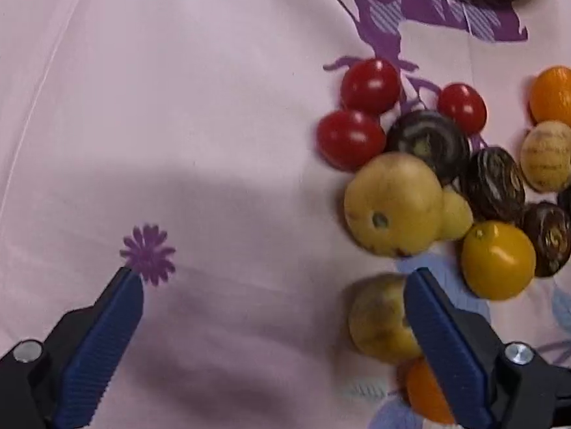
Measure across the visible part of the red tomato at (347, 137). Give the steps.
Actual size ≈ 2.9 cm
Endpoints: (323, 156), (374, 118)
Size in the image = sqrt((374 - 323)^2 + (156 - 118)^2) = 64 px
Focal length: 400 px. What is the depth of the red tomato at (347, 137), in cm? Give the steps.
Distance = focal length * actual size / size in the image = 400 * 2.9 / 64 = 18.1 cm
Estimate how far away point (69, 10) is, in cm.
20.0
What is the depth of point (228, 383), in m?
0.155
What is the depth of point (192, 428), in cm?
14.5
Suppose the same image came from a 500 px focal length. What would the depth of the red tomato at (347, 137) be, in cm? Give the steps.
Distance = focal length * actual size / size in the image = 500 * 2.9 / 64 = 22.7 cm
